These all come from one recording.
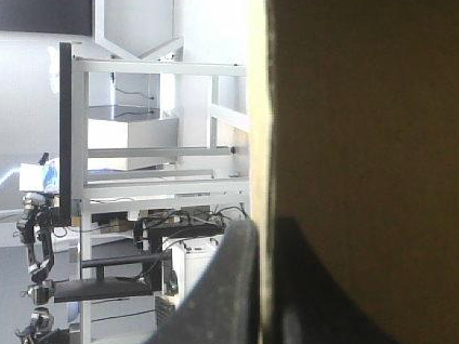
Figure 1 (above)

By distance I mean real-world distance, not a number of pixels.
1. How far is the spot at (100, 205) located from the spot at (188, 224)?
0.52 m
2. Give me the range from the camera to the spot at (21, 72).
4.65 m
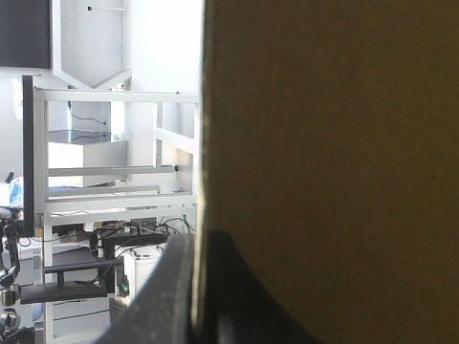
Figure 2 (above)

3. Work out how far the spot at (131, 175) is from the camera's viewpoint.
3.43 m
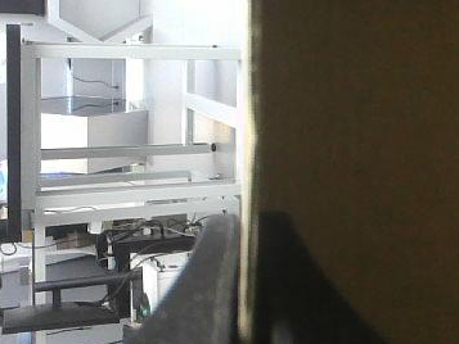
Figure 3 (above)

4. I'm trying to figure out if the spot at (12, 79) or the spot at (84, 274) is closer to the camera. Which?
the spot at (12, 79)
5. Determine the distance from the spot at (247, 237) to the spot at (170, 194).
2.64 m
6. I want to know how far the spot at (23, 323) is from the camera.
2.22 m
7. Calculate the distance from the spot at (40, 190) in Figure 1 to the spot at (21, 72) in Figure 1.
2.58 m
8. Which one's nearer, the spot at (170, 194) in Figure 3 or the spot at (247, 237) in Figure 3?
the spot at (247, 237) in Figure 3
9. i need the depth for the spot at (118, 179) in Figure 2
3.49 m
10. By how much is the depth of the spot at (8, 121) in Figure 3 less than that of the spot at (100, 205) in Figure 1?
0.33 m
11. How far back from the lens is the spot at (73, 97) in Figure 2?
2.30 m
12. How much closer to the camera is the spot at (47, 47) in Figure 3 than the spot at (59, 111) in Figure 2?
3.31 m
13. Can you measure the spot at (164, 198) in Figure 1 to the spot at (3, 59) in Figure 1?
2.73 m
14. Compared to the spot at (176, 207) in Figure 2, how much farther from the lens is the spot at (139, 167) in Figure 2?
0.66 m
